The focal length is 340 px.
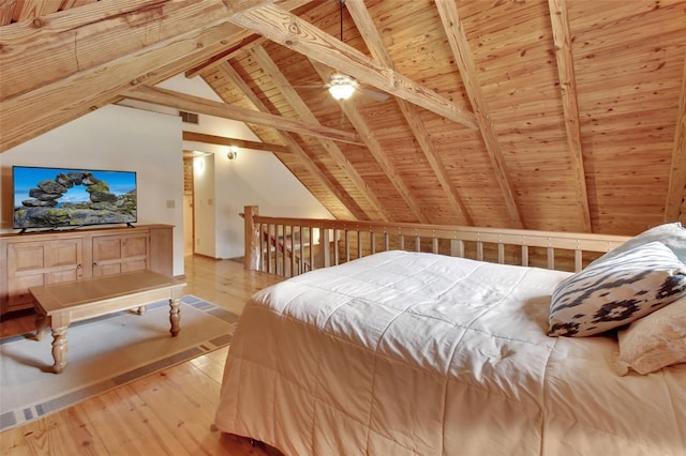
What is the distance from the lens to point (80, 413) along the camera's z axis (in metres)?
1.85

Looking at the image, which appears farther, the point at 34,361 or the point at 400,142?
the point at 400,142

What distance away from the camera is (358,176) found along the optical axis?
626cm

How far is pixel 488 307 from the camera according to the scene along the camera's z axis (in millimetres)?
1303

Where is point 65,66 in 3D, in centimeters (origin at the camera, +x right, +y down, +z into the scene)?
(-62, -36, 75)

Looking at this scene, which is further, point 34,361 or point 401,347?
point 34,361

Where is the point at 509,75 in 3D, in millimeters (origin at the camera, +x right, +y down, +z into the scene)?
(1716, -1573, 3490)

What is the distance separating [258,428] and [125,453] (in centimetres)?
68

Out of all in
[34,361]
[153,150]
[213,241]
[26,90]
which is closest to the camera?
[26,90]

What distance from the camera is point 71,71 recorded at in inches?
30.8

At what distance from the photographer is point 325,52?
252cm

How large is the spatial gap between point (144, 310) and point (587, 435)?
365 centimetres

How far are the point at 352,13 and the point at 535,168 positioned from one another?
291 cm

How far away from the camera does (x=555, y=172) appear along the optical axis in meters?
4.25

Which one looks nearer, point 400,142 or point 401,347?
point 401,347

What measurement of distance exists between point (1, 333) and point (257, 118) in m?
3.24

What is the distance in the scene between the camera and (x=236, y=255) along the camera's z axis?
662cm

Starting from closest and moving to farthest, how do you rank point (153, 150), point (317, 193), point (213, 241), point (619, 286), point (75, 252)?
point (619, 286) → point (75, 252) → point (153, 150) → point (213, 241) → point (317, 193)

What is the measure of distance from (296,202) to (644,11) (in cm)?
615

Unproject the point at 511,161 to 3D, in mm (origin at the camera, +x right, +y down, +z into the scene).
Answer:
(2197, -872, 4410)

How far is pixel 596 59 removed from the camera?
3.04 metres

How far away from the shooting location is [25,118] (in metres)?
1.23

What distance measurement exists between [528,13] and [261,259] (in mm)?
4243
